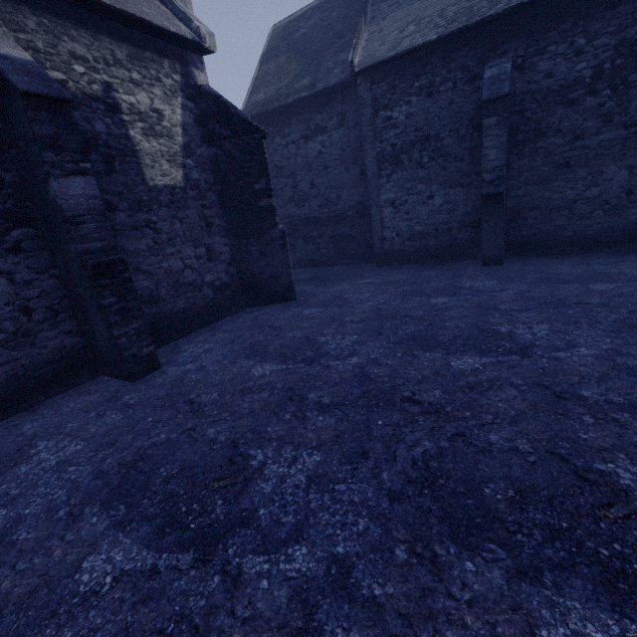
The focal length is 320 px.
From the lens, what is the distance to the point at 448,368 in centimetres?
470

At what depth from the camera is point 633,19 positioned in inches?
312

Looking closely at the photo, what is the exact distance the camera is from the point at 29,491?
11.8 feet

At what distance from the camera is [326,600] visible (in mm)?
2125

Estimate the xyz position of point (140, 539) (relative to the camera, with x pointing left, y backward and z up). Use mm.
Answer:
(1554, -2785, -1937)

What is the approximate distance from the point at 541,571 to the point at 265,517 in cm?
207

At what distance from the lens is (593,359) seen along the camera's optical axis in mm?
4324

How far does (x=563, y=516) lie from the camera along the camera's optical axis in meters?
2.41

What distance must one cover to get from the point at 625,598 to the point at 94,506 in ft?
14.2

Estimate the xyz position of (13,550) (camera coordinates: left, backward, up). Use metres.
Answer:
(2.76, -2.88, -2.10)

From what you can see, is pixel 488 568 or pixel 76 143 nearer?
pixel 488 568

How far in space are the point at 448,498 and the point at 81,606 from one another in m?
2.93

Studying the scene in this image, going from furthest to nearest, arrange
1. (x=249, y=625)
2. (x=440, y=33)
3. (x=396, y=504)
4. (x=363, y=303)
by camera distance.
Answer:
(x=440, y=33), (x=363, y=303), (x=396, y=504), (x=249, y=625)

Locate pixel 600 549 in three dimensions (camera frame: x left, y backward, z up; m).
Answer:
(-1.91, -2.15, -1.57)

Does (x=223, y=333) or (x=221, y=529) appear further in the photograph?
(x=223, y=333)

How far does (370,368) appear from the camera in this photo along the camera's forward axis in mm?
5074

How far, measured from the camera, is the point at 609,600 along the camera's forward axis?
1896mm

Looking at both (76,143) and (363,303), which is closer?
(76,143)

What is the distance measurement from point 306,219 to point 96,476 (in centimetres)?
1340

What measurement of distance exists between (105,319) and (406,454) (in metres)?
5.49

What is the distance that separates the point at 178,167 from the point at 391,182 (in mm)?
7623

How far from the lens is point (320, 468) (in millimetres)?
3246

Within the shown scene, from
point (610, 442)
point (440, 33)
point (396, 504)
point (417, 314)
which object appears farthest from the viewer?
point (440, 33)
